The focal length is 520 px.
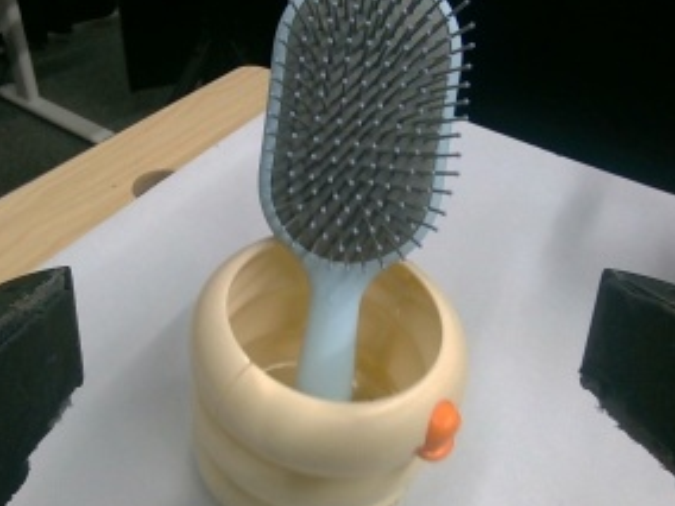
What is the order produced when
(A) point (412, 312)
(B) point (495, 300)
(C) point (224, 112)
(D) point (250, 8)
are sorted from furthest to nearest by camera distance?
1. (D) point (250, 8)
2. (C) point (224, 112)
3. (B) point (495, 300)
4. (A) point (412, 312)

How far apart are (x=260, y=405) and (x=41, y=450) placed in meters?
0.137

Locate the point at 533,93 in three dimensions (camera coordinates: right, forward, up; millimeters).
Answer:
(214, 591, 176)

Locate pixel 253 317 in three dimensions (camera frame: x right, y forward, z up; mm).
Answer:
(-38, 228, -29)

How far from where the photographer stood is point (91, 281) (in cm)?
29.9

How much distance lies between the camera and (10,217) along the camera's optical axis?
0.348 metres

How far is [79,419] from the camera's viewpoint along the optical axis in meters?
0.236

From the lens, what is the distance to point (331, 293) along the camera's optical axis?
0.201 meters

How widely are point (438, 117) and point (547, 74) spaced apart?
0.455m

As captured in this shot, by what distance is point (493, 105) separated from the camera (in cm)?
61.8

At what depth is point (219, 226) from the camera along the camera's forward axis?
36.0 cm

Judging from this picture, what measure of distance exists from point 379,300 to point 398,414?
0.228ft

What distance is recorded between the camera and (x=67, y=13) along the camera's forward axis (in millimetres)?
1936

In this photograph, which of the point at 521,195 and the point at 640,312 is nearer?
the point at 640,312

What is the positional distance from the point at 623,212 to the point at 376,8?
354 millimetres

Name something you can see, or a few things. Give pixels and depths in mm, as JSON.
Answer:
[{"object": "small orange knob", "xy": [440, 431], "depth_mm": 168}]

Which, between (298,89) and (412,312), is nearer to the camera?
(298,89)

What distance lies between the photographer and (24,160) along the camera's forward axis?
1386 mm
